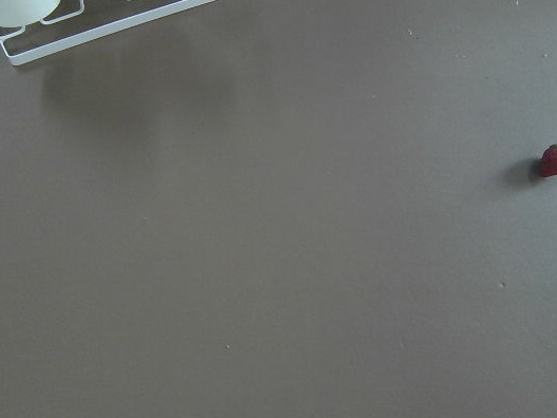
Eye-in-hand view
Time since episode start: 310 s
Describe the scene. A mostly empty grey-brown surface fills the view. A white wire rack holding something round and white is partly visible at the top left, and a small red item sits at the right edge. A few pale specks are scattered on the surface.
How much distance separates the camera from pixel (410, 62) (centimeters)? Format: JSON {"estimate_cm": 56.3}
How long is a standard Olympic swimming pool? A standard Olympic swimming pool is 50 metres long.
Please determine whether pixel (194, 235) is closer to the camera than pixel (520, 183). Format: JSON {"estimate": true}
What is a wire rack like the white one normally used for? Holding or drying dishes.
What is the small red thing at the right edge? Probably a strawberry, partly cut off.
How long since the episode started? It has been 310 seconds since the episode started.
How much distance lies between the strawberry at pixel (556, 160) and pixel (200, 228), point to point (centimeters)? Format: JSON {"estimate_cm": 38.2}
